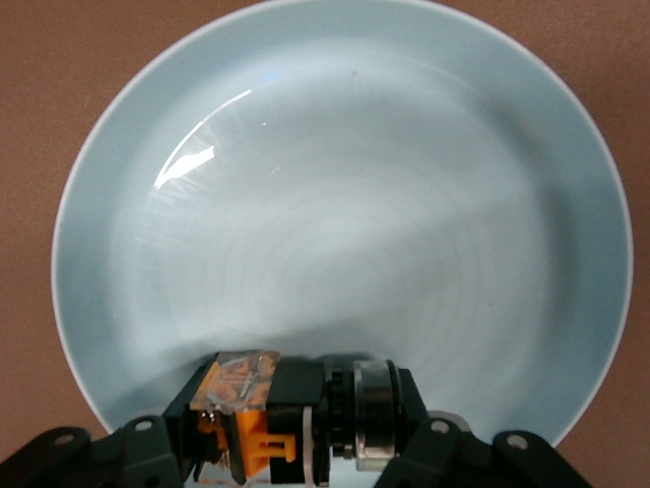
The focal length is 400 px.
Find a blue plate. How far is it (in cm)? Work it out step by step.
Pixel: (335, 153)
Endpoints: (60, 207), (630, 228)
Size in the image = sqrt((630 - 60)^2 + (228 - 207)^2) = 570 px
Physical size ≈ 17.3 cm
Depth = focal length * physical size / size in the image = 400 * 17.3 / 570 = 12.1 cm
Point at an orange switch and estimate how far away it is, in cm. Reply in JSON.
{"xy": [259, 416], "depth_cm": 11.7}
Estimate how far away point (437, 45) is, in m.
0.115
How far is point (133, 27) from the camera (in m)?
0.123
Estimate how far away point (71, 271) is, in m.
0.123
